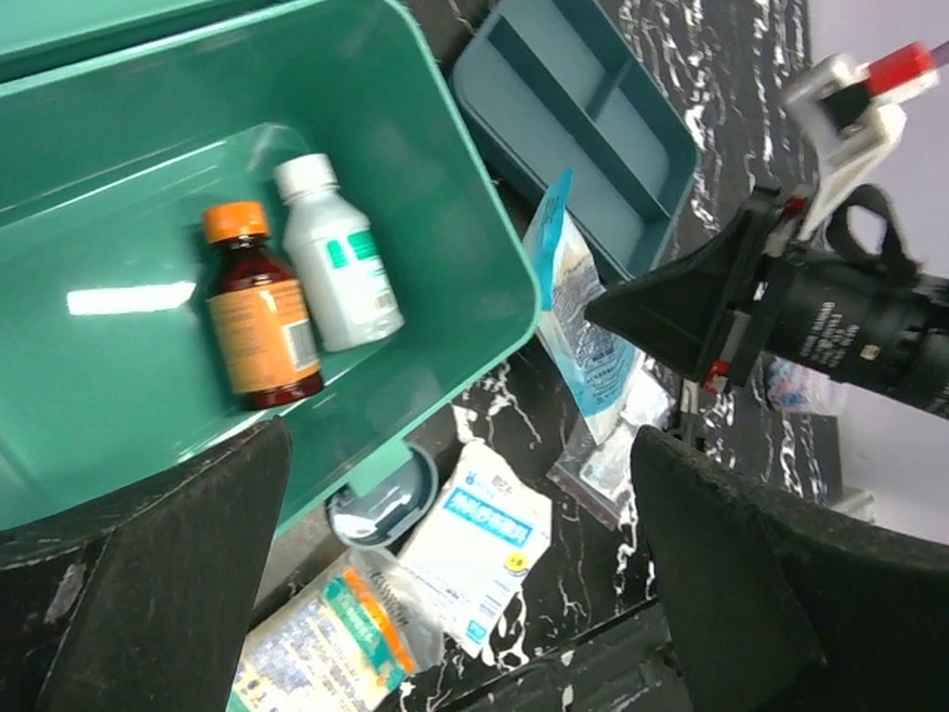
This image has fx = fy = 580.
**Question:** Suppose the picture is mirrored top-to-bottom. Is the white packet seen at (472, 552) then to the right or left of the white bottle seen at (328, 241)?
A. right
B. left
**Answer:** A.

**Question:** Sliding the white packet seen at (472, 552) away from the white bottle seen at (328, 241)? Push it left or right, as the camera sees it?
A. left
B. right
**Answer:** B.

